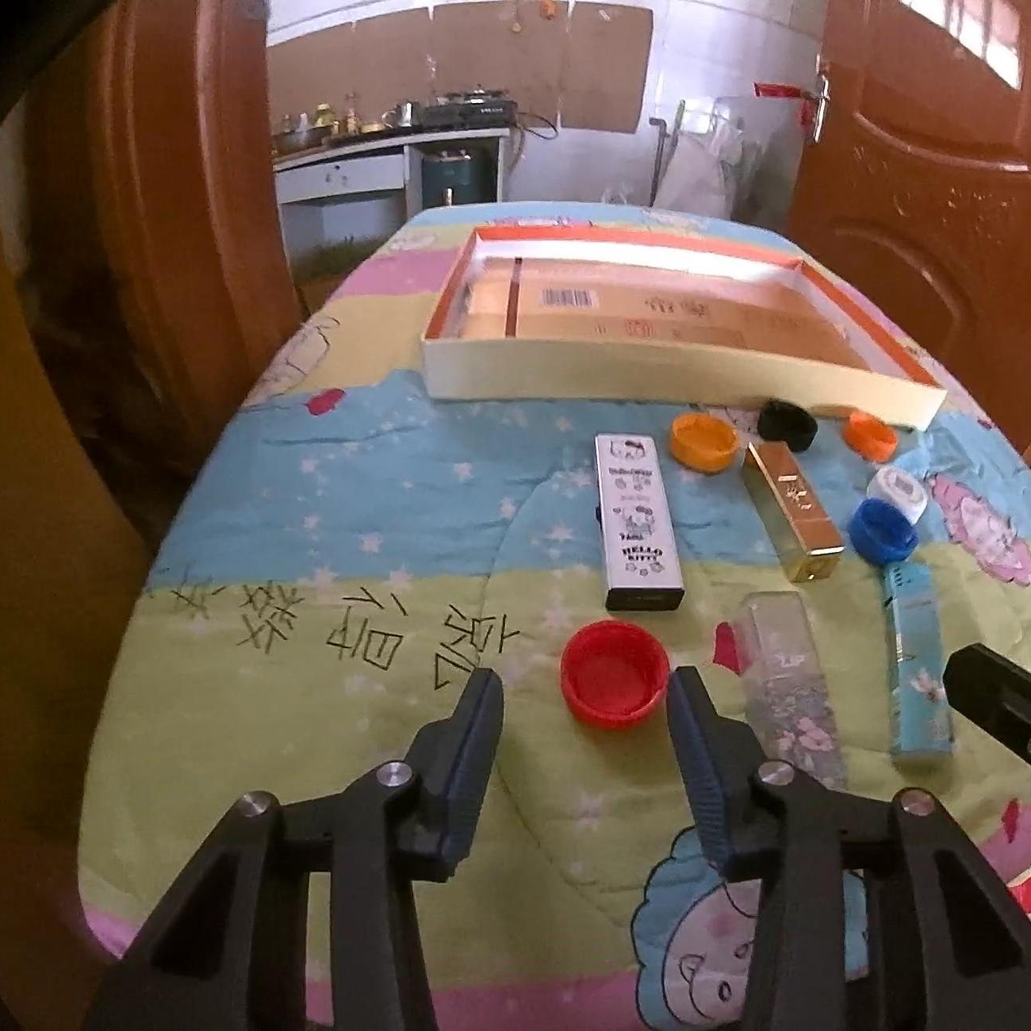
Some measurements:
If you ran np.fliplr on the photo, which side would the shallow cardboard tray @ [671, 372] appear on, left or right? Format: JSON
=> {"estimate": "left"}
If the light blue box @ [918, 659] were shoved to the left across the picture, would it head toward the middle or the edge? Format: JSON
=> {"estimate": "the middle"}
